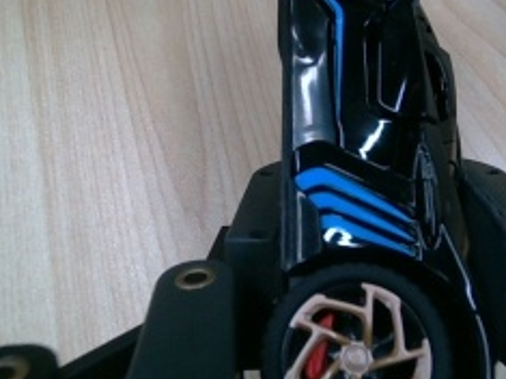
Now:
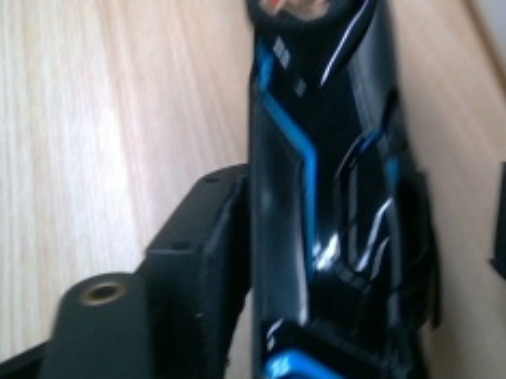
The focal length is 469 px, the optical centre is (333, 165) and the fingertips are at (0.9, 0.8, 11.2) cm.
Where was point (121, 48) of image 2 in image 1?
[44, 52]
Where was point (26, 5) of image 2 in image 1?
out of view
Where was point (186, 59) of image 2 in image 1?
[114, 61]
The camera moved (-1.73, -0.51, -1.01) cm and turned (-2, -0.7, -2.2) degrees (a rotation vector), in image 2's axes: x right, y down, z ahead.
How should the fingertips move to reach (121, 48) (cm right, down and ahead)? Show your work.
Match in image 1: (44, 52)
Lens distortion: small
Without the rotation = (44, 52) rotated by (2, 0.7, 2.2) degrees = (54, 24)
Shift in x = 54 − 121 = -67 px
Pixels from centre = 54 − 333 = -279 px
Depth = (focal length × move right − pixels from centre × move ahead) ÷ shift = (469 × (-1.73) − (-279) × (-1.01)) ÷ (-67) = (-811.37 − 281.79) ÷ (-67) = -1093.16 ÷ (-67) = 16.3 cm
Right of the camera = (x − centre x) × depth ÷ focal length = (121 − 333) × 16.3 ÷ 469 = -7.4 cm
Down from the camera = (y − centre y) × depth ÷ focal length = (48 − 165) × 16.3 ÷ 469 = -4.1 cm
From the fingertips = (right, down, depth) − fingertips = (-7.4, -4.1, 16.3) − (0.9, 0.8, 11.2) = (-8.3, -4.9, 5.1) cm
Between the fingers? no
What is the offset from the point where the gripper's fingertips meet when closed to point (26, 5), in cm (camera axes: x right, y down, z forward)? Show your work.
Match in image 1: out of view, so can't triangulate
Depth ≈ 16.7 cm
Right of the camera ≈ -11.1 cm
Down from the camera ≈ -5.8 cm
From the fingertips = (right, down, depth) − fingertips = (-11.1, -5.8, 16.7) − (0.9, 0.8, 11.2) = (-12.0, -6.6, 5.5) cm
Between the fingers? no
